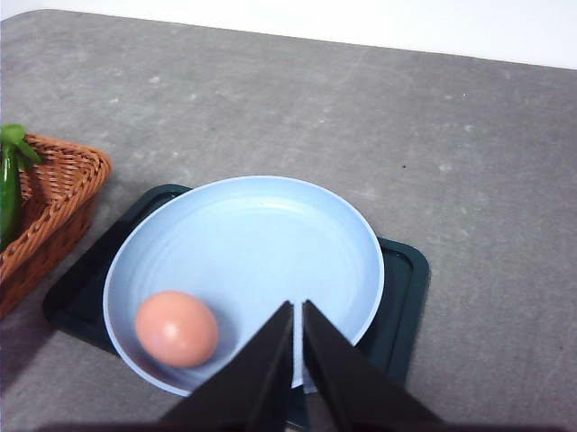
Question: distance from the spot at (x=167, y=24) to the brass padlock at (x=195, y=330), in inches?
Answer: This image doesn't seem to have a brass padlock in it.

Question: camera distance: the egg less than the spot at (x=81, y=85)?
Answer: Yes.

